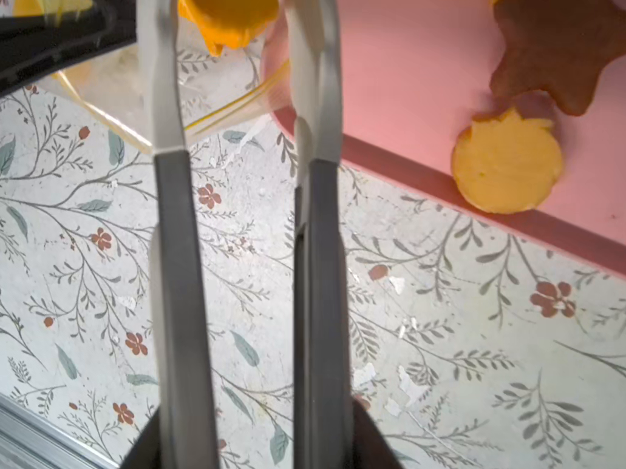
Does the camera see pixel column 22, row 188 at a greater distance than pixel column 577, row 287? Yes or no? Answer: yes
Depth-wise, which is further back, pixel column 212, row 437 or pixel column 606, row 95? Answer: pixel column 606, row 95
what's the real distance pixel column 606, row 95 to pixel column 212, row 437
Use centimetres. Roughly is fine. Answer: 19 cm
